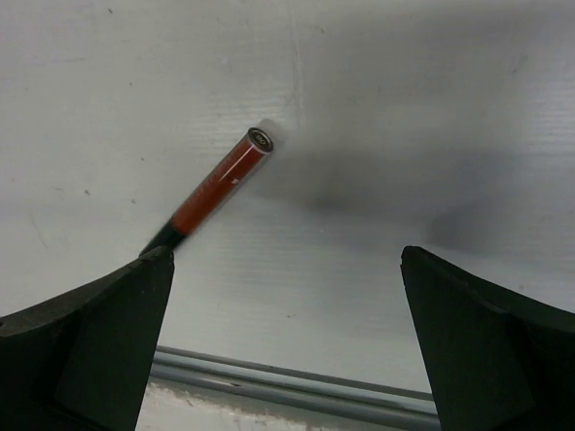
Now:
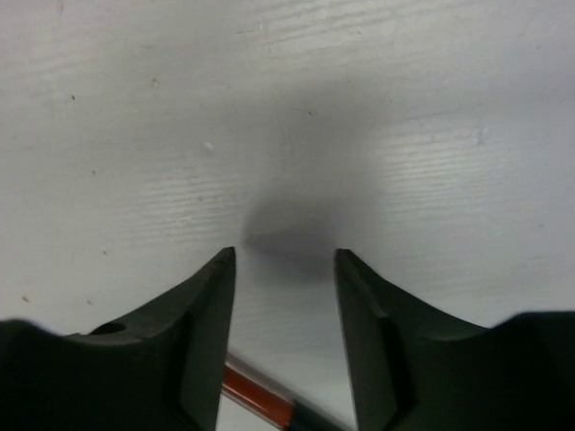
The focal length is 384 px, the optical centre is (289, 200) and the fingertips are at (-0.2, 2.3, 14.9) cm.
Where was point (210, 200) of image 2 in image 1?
[228, 117]
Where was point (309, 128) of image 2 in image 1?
[321, 47]
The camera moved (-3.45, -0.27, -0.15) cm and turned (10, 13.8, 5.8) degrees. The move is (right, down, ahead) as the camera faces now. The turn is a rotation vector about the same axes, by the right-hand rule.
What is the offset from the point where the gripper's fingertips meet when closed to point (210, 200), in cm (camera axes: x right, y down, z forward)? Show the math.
Match in image 1: (228, 117)
Lens distortion: small
Without the rotation = (228, 117) rotated by (-10, -13.8, -5.8) degrees = (124, 194)
Shift in x = 124 - 210 = -86 px
Pixels from centre = 124 - 289 = -165 px
Depth = (focal length * move right - pixels from centre * move ahead) / shift = (384 * (-3.45) - (-165) * (-0.15)) / (-86) = (-1324.8 - 24.75) / (-86) = -1349.55 / (-86) = 15.7 cm
Right of the camera = (x - centre x) * depth / focal length = (210 - 289) * 15.7 / 384 = -3.2 cm
Down from the camera = (y - centre y) * depth / focal length = (200 - 200) * 15.7 / 384 = 0.0 cm
From the fingertips = (right, down, depth) - fingertips = (-3.2, 0.0, 15.7) - (-0.2, 2.3, 14.9) = (-3.0, -2.3, 0.8) cm
Is that point where the fingertips would close? no
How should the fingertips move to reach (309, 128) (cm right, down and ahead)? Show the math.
Match in image 1: (321, 47)
Lens distortion: small
Without the rotation = (321, 47) rotated by (-10, -13.8, -5.8) degrees = (217, 121)
Shift in x = 217 - 309 = -92 px
Pixels from centre = 217 - 289 = -72 px
Depth = (focal length * move right - pixels from centre * move ahead) / shift = (384 * (-3.45) - (-72) * (-0.15)) / (-92) = (-1324.8 - 10.8) / (-92) = -1335.6 / (-92) = 14.5 cm
Right of the camera = (x - centre x) * depth / focal length = (309 - 289) * 14.5 / 384 = 0.8 cm
Down from the camera = (y - centre y) * depth / focal length = (128 - 200) * 14.5 / 384 = -2.7 cm
From the fingertips = (right, down, depth) - fingertips = (0.8, -2.7, 14.5) - (-0.2, 2.3, 14.9) = (1.0, -5.0, -0.4) cm
Is that point where the fingertips would close? no
